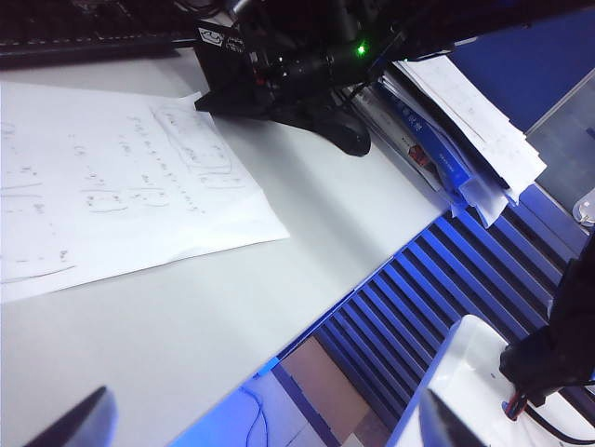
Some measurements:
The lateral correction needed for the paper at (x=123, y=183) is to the left.
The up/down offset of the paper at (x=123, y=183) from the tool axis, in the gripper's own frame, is 62 millimeters down.
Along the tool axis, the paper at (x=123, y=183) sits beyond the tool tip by 259 millimeters.
